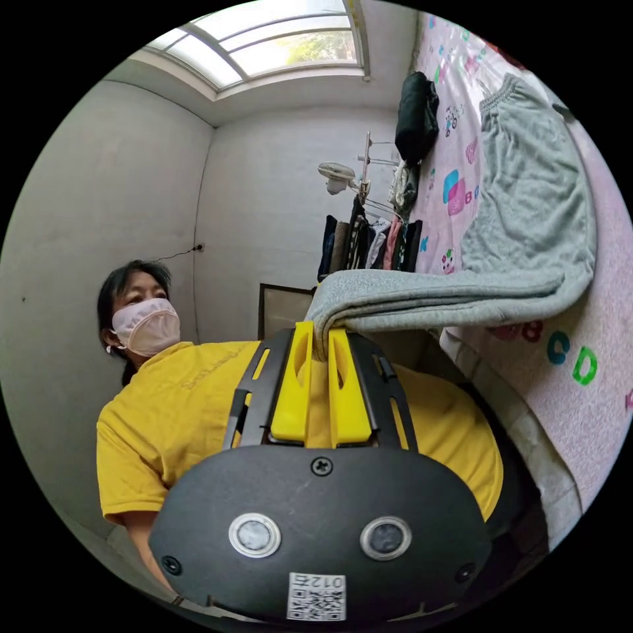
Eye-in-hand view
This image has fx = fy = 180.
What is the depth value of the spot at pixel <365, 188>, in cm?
Approximately 105.1cm.
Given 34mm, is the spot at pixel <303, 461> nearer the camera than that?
no
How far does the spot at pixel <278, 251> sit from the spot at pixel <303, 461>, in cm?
Roughly 223.7cm in a straight line.
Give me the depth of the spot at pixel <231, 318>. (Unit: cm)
I'd say 250.7cm.
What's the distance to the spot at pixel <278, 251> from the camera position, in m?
Maybe 2.049m.
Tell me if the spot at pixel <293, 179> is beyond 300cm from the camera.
no
